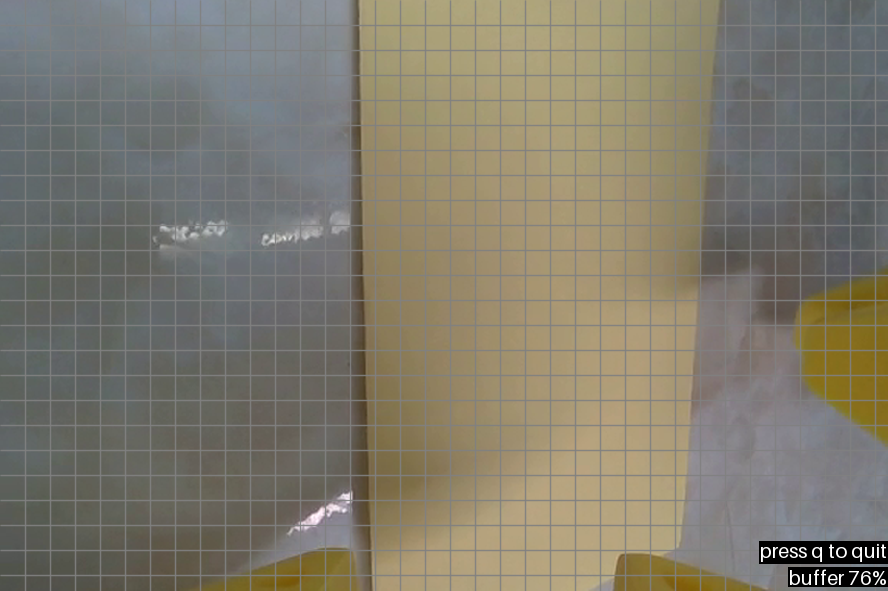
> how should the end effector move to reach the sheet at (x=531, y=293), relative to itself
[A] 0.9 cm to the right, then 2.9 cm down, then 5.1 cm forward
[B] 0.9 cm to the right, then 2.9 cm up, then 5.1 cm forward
B
